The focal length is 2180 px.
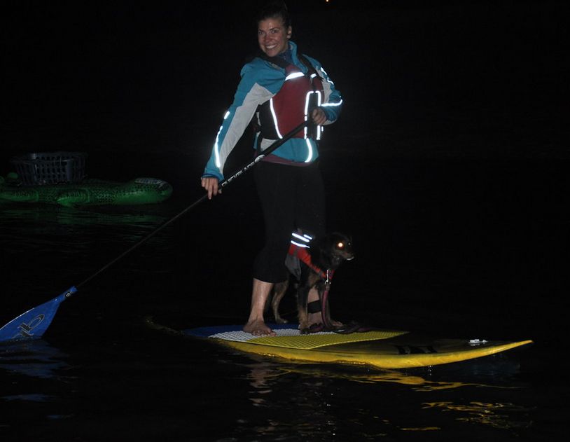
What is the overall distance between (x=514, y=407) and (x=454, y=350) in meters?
1.66

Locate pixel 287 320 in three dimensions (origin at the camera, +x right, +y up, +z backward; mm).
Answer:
(17, -681, -14930)

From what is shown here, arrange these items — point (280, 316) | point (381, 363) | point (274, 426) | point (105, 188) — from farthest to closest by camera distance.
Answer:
point (105, 188) > point (280, 316) > point (381, 363) > point (274, 426)

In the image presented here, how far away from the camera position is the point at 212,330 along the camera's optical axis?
542 inches

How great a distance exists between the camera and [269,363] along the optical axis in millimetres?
12492

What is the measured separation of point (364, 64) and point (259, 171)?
57.7 meters

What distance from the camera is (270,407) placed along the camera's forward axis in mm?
10617

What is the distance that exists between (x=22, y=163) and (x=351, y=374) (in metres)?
18.1

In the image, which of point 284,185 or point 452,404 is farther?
point 284,185

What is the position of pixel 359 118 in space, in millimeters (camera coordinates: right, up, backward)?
(1806, 2476, -52812)

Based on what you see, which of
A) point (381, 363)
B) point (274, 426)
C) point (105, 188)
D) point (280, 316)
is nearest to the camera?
point (274, 426)

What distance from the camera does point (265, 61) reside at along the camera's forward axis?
12.7 meters

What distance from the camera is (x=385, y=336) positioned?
1331 centimetres

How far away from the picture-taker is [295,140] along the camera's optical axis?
13000 millimetres

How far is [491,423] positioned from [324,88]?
3659 mm

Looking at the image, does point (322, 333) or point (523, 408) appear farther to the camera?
point (322, 333)

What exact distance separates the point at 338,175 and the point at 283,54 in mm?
23019

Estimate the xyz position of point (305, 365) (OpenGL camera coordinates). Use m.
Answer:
(0.12, -0.82, -12.40)

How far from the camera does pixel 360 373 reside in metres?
12.0

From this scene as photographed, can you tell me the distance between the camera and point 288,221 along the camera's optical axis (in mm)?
13211

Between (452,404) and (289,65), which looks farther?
(289,65)

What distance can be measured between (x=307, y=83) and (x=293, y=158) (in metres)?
0.46

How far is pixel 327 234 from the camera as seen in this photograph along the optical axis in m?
13.4
